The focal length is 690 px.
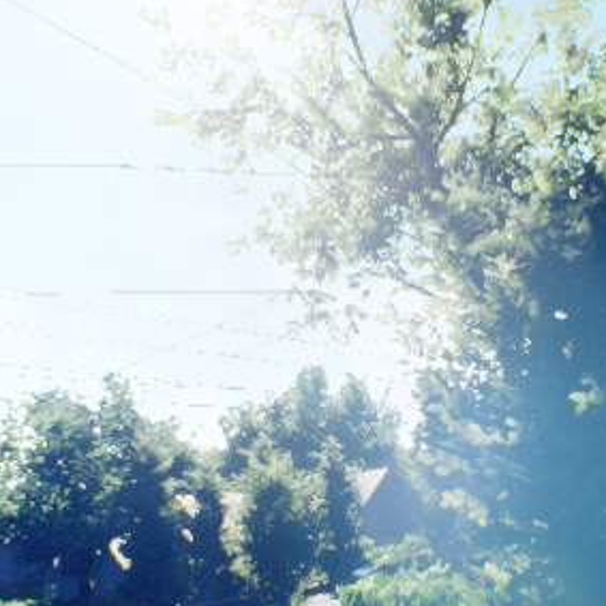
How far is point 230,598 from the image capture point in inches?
1509

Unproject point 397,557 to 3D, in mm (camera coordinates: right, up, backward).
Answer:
(7248, -19378, -49407)

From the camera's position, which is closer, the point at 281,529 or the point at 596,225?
the point at 596,225

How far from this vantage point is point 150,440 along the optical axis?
39964mm

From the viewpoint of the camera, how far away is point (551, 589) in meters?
4.86

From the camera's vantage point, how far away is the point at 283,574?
20.8 m

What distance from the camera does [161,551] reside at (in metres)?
38.0

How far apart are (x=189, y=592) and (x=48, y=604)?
31.0 ft

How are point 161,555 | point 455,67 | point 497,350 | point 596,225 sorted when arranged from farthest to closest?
point 161,555 → point 455,67 → point 596,225 → point 497,350

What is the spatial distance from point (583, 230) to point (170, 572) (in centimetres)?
3630

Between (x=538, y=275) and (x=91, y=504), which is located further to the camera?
(x=91, y=504)

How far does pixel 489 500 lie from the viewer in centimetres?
1601

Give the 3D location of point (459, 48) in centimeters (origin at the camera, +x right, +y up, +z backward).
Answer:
(452, 704, -1997)

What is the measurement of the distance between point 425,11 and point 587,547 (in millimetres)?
18163

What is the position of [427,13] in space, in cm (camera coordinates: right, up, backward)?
(358, 787, -1988)

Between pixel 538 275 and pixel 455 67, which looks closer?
pixel 538 275

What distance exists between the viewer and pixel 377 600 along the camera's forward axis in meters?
22.9

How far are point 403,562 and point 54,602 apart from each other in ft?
79.6

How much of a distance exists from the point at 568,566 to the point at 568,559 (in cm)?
23

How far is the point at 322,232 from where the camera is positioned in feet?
90.5

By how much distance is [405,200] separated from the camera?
22.7m

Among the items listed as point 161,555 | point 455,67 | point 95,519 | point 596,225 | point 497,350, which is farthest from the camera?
point 95,519

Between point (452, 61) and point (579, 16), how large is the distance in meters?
3.76
